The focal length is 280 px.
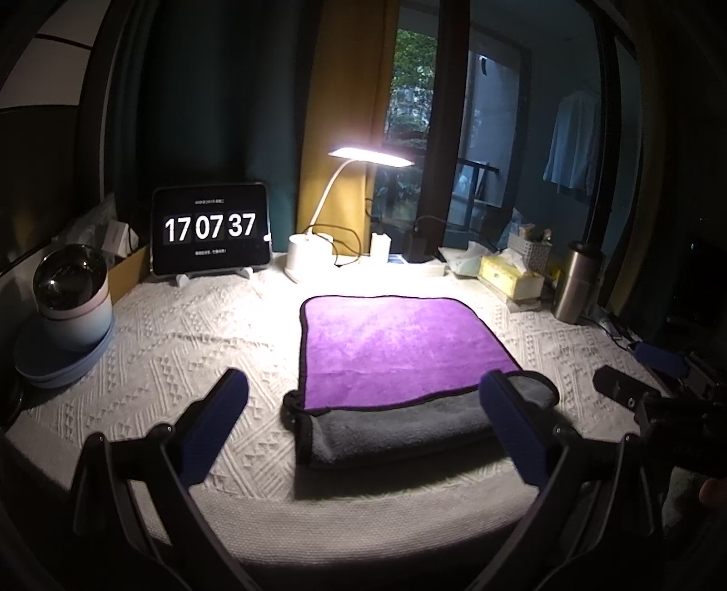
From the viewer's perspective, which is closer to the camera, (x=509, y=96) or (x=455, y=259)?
(x=455, y=259)

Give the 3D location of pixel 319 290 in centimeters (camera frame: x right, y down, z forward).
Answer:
(-7.6, -0.8, 49.6)

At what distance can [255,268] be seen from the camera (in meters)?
0.542

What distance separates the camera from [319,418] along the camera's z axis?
0.237 meters

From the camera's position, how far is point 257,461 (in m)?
0.198

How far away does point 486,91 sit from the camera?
2.008 m

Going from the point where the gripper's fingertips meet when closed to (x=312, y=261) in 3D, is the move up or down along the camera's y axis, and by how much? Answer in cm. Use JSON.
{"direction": "up", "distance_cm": 10.1}

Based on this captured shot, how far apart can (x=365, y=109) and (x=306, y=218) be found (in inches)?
10.41

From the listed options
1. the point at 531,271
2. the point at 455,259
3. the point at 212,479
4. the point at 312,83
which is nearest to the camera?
the point at 212,479

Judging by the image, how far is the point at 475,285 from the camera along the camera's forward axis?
0.608 metres

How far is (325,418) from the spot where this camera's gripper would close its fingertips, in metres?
0.135

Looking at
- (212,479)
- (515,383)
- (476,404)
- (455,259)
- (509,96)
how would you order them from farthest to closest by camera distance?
(509,96)
(455,259)
(515,383)
(476,404)
(212,479)

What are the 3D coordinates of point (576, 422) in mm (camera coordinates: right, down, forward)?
(272, 161, 247)

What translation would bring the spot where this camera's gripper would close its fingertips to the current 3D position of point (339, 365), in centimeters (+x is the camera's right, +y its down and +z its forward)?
(-2.6, 4.9, 19.4)

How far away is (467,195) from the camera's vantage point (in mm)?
2251

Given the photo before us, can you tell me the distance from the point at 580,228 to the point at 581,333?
163.1 centimetres

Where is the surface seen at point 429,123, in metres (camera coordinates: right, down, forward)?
(0.193, -0.489, 0.674)

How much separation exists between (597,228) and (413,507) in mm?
1300

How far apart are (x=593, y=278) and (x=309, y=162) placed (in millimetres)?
624

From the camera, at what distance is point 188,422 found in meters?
0.070

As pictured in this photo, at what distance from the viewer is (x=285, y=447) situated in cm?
21.7

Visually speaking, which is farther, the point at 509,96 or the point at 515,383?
the point at 509,96

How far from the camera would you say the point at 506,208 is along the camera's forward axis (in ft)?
7.036

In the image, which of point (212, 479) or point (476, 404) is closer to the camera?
point (212, 479)

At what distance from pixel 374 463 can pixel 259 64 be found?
656 millimetres

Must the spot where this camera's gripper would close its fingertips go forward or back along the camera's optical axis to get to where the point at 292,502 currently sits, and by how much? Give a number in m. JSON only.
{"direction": "forward", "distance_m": 0.039}

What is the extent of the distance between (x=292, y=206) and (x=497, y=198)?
2.216 meters
